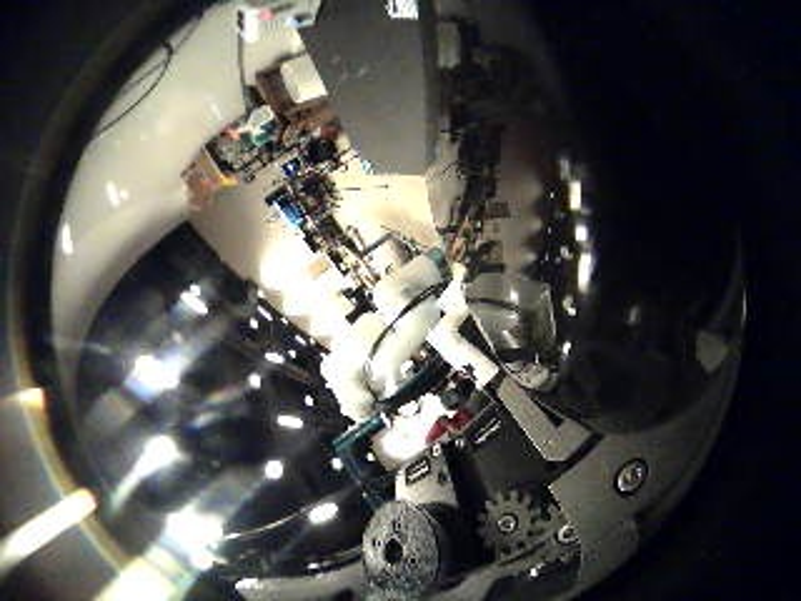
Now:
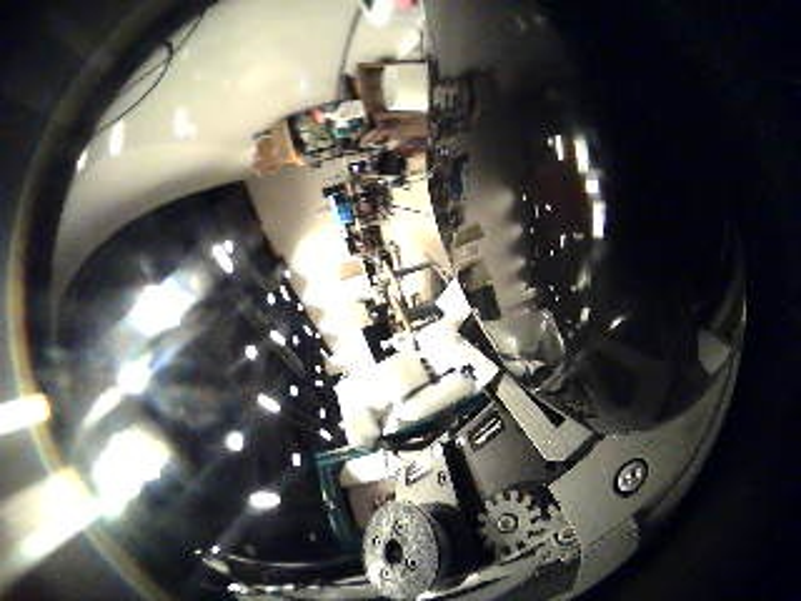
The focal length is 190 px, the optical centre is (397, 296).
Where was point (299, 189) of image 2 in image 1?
[241, 207]
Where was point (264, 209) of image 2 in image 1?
[215, 240]
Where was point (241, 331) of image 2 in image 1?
[238, 365]
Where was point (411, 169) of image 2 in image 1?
[342, 149]
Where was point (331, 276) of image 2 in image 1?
[303, 279]
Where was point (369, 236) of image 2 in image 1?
[325, 229]
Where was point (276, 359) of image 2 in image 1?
[282, 378]
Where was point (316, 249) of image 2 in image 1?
[279, 258]
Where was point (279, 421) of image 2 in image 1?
[307, 436]
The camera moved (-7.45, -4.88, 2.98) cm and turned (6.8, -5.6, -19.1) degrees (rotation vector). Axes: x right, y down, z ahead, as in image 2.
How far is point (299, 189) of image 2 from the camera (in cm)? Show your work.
In image 1: (241, 207)
Lens distortion: too large to triangulate
Depth ≈ 410.5 cm
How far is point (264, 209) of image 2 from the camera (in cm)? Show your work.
In image 1: (215, 240)
Lens distortion: too large to triangulate
Depth ≈ 421.7 cm
